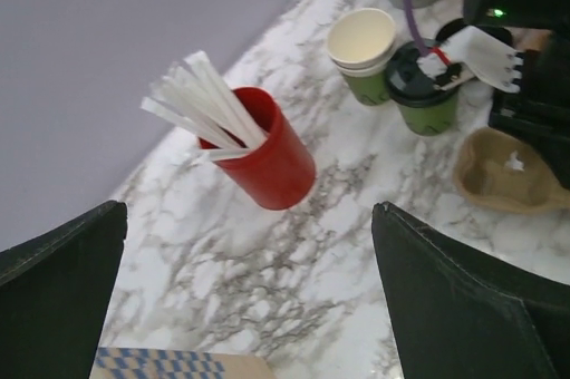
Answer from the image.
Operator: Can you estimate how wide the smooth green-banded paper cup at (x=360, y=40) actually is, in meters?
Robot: 0.074 m
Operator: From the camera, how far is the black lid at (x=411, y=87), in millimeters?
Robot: 491 mm
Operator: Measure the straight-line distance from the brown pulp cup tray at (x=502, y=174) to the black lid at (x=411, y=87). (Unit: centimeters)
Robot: 15.9 cm
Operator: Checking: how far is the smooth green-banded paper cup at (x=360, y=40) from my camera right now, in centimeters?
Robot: 54.7 cm
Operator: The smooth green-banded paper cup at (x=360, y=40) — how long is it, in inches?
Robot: 4.5 in
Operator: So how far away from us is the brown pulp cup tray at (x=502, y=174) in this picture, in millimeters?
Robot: 521 mm
